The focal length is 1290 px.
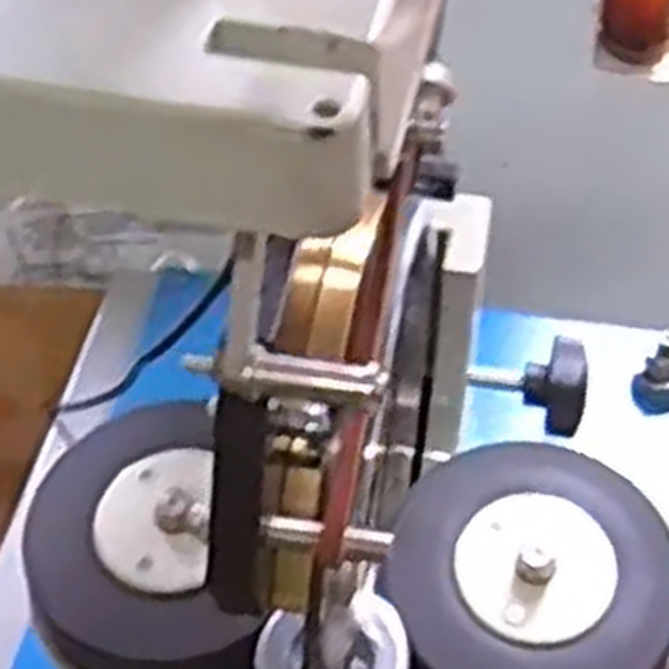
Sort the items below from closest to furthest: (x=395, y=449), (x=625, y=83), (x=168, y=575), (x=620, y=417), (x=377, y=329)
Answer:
1. (x=377, y=329)
2. (x=168, y=575)
3. (x=395, y=449)
4. (x=620, y=417)
5. (x=625, y=83)

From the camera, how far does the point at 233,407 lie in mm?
474

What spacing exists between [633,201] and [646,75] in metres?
0.112

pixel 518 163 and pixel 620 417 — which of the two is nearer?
pixel 620 417

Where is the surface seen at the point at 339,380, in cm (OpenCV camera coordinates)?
(0.2, 1.3, 35.6)

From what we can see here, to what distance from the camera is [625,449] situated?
89.9cm

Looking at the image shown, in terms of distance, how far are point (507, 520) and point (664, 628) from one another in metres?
0.083

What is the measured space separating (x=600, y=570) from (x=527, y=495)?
0.157 ft

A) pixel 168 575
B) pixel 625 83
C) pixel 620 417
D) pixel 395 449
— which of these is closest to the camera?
pixel 168 575

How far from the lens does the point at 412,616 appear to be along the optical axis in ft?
1.845

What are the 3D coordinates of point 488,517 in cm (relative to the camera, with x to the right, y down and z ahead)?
(7.0, 8.3, 58.8)

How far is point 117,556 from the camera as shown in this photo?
58.2 centimetres

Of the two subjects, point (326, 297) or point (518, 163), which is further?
point (518, 163)

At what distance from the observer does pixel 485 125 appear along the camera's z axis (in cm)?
104.9

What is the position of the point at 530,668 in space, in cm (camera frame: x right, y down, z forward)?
(8.3, 14.0, 54.7)

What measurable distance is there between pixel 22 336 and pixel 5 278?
0.051 meters

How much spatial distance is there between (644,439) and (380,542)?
452 mm

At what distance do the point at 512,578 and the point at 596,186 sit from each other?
566 millimetres

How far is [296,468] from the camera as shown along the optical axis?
516 mm

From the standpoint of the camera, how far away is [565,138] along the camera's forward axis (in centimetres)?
104.6

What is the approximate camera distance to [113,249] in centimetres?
108.6

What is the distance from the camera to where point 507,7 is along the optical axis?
0.978 meters

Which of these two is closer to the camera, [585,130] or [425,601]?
[425,601]
